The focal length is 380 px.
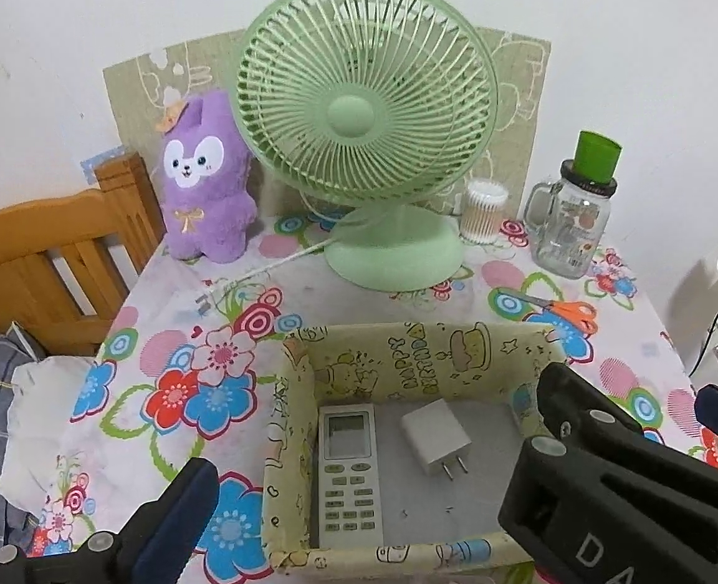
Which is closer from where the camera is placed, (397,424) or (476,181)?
(397,424)

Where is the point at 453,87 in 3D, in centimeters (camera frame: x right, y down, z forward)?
(6.5, -15.1, 24.3)

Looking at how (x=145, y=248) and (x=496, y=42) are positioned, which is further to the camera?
(x=145, y=248)

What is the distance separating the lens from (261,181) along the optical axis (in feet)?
1.75

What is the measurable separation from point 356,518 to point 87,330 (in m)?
0.76

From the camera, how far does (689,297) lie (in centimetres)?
63.9

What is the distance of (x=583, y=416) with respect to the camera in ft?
0.25

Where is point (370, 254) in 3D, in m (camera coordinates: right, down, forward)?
(0.013, -0.045, 0.453)

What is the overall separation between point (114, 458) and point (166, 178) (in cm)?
34.0

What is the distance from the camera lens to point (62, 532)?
0.720 ft

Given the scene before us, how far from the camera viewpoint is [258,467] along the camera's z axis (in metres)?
0.28

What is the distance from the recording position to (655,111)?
0.41 metres

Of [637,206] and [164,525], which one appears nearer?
[164,525]

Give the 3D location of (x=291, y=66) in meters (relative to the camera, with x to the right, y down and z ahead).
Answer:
(-0.049, -0.168, 0.245)

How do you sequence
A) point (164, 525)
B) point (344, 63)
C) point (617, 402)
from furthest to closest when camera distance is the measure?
point (617, 402) → point (344, 63) → point (164, 525)

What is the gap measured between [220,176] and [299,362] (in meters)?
0.29

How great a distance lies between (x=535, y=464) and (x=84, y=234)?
70.2cm

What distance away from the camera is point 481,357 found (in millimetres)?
273

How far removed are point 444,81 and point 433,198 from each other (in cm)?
30.5

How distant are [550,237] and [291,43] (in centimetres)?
36.1

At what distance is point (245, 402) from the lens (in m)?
0.33

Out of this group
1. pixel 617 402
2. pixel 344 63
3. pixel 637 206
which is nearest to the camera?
pixel 344 63

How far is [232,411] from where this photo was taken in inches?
12.69
